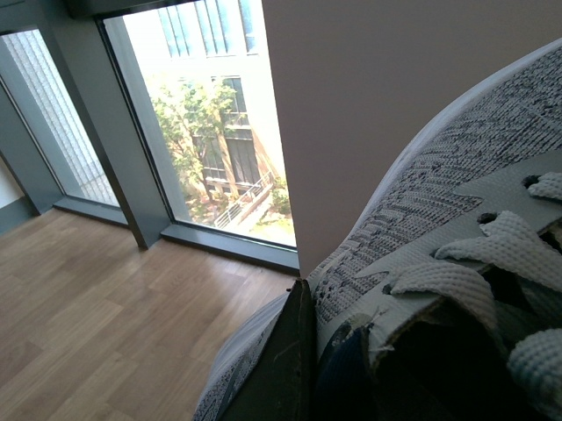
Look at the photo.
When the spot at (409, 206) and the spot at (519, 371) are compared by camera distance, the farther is the spot at (409, 206).
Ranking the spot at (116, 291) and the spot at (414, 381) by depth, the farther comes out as the spot at (116, 291).
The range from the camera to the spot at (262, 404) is 5.8cm.
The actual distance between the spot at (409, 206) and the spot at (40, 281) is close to 168.1cm.
